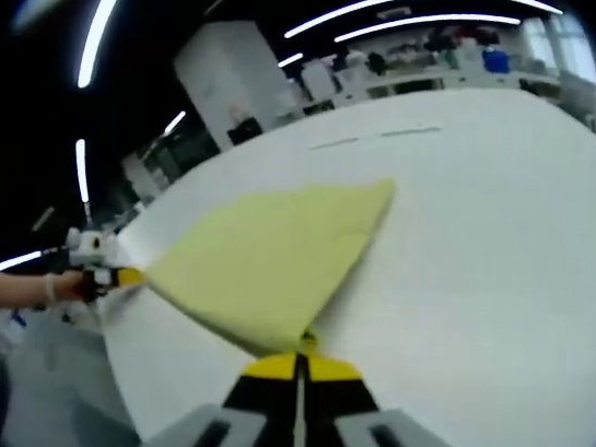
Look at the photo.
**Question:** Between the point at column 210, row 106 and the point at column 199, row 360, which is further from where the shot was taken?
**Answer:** the point at column 210, row 106

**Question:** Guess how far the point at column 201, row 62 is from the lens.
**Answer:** 243.6 centimetres

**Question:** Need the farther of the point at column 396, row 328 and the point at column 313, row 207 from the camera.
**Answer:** the point at column 313, row 207

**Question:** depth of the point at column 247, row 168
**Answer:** 64.2 centimetres

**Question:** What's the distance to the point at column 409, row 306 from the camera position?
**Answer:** 12.4 centimetres

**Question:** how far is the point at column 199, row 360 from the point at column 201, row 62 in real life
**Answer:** 354.3 centimetres

